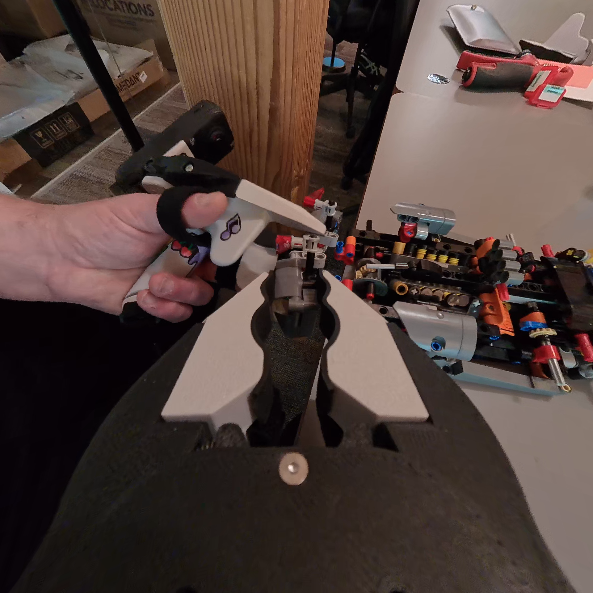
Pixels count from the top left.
Order point 4,354 and point 226,518 by distance to the camera: which is closest?

Point 226,518.

Is point 465,14 nearer than 100 centimeters to the camera or not?

Yep.

Say whether point 51,429 is located less than 39 centimeters from the camera that shot this.

Yep.

Camera distance of point 165,106?

It's 170.3 centimeters away.

